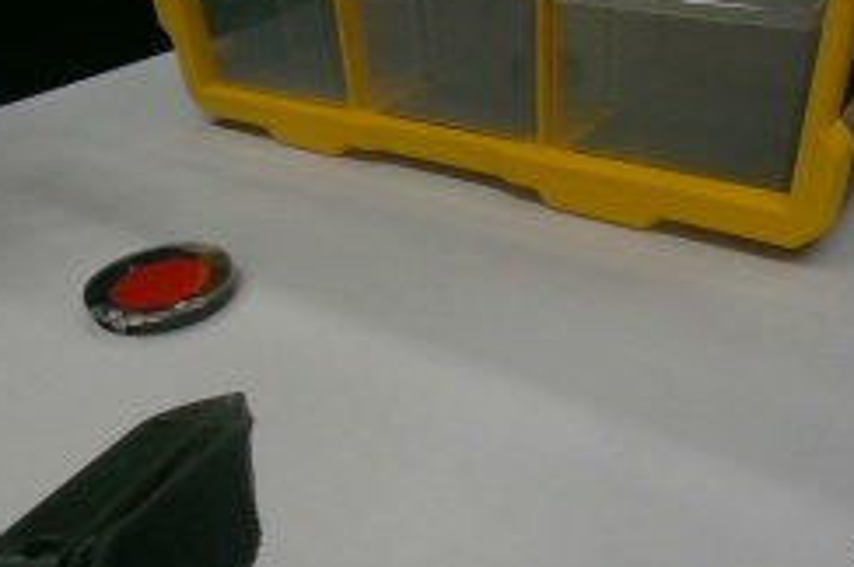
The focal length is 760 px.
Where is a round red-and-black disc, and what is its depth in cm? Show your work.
Location: (159, 288)
Edge pixels: (89, 307), (235, 270)
Apparent span = sqrt((235 - 89)^2 + (307 - 270)^2) = 151 px
True span ≈ 5.9 cm
Depth = focal length * true span / apparent span = 760 * 5.9 / 151 = 29.7 cm
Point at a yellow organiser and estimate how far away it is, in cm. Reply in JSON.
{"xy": [673, 99], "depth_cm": 31.7}
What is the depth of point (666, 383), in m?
0.261
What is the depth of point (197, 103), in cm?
48.1
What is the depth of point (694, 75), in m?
0.306
